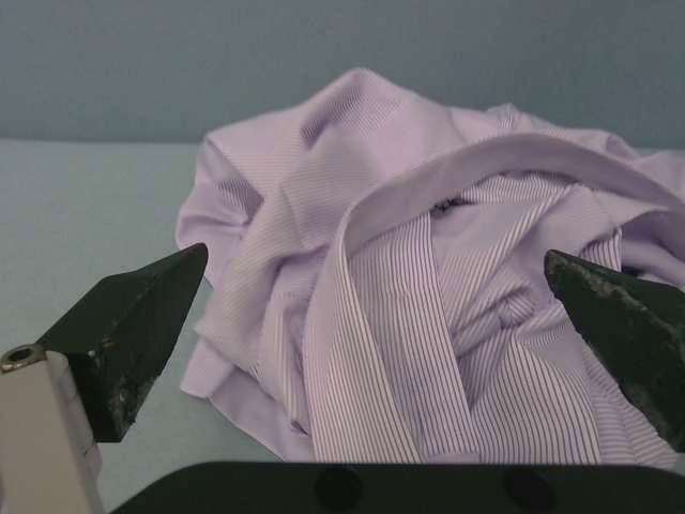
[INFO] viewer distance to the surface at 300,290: 10 inches
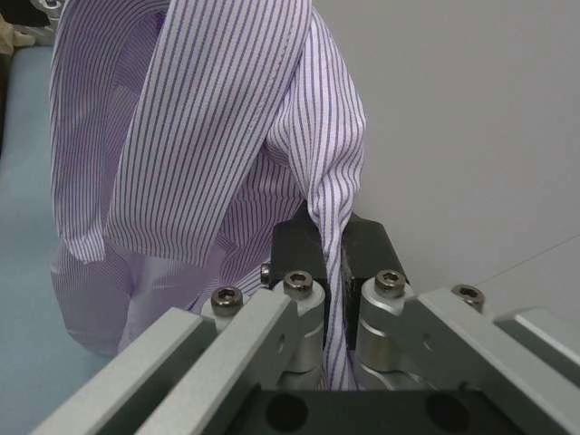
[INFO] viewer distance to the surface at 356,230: 6 inches
